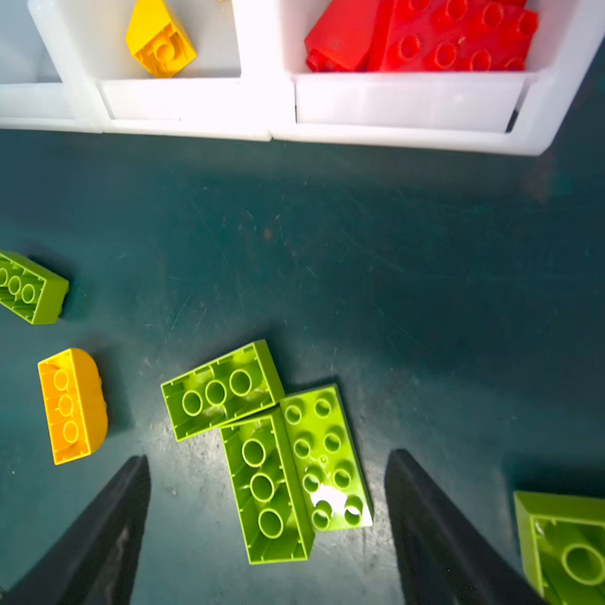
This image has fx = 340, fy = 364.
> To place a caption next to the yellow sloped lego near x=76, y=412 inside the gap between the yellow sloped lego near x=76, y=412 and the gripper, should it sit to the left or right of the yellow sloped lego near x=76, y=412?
right
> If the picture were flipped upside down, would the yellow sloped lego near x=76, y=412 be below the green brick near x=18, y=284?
no
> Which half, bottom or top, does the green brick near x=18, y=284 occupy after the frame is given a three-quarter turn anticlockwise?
top
